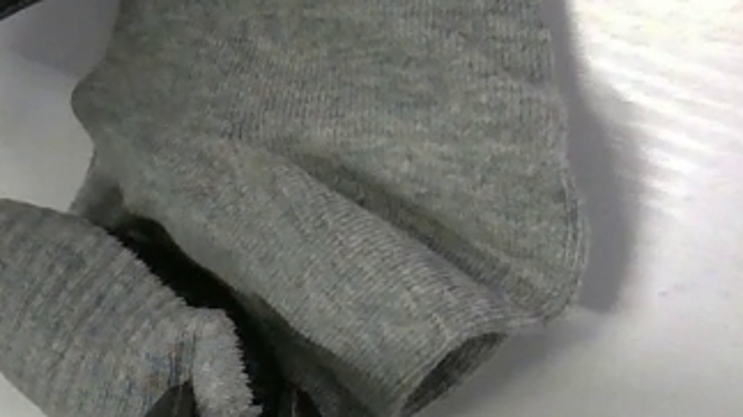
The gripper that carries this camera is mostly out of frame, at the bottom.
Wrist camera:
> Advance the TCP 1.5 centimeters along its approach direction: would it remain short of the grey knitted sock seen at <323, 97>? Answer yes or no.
yes
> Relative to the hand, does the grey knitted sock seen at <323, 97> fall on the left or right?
right
